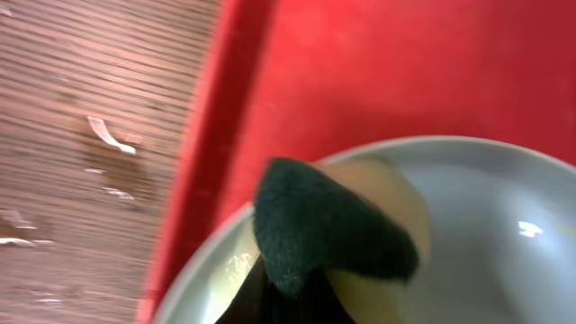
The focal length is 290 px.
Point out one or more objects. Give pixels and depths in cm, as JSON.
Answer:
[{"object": "wooden table", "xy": [81, 135], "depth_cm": 10.4}]

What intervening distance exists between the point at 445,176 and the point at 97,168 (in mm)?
126

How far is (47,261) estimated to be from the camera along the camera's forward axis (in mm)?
105

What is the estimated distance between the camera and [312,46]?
105mm

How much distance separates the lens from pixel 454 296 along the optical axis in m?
0.113

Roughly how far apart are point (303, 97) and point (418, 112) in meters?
0.043

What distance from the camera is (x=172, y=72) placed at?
10.6cm

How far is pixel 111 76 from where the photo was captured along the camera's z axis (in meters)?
0.104

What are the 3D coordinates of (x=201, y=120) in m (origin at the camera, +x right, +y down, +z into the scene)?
(-0.028, -0.014, 0.092)

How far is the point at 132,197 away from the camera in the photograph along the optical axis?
106 mm

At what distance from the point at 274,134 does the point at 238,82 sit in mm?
22

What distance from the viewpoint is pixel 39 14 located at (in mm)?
102

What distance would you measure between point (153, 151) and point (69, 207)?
0.036 meters

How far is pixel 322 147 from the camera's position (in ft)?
0.350

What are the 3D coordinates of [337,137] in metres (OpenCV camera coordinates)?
(0.018, -0.009, 0.107)
